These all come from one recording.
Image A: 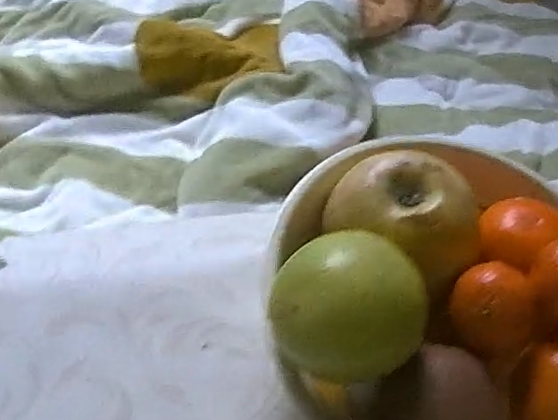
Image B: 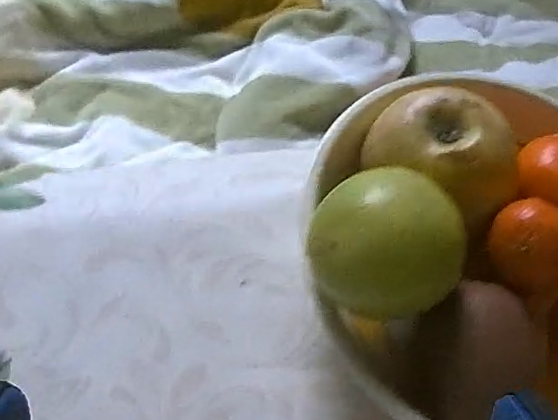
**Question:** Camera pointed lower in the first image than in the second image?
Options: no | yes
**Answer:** no

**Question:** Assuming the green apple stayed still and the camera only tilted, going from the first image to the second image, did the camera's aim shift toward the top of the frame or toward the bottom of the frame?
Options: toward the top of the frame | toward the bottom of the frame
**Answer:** toward the bottom of the frame

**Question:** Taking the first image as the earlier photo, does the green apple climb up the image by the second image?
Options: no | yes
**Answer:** yes

